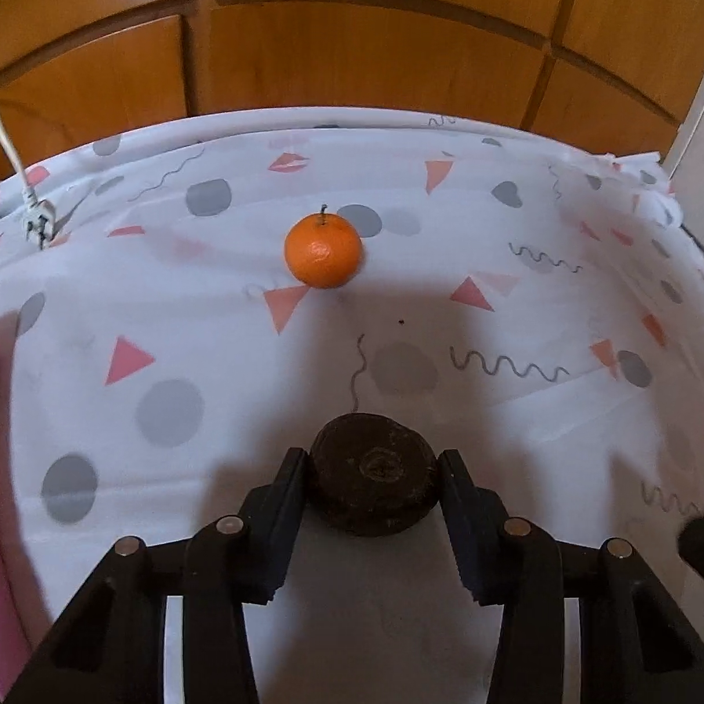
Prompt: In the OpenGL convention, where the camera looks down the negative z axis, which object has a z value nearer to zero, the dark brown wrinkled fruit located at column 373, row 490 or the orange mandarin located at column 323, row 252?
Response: The dark brown wrinkled fruit.

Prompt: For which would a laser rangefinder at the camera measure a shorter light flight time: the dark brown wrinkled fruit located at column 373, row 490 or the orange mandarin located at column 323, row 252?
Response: The dark brown wrinkled fruit.

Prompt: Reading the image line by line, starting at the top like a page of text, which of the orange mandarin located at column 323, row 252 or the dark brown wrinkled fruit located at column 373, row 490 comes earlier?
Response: The orange mandarin.

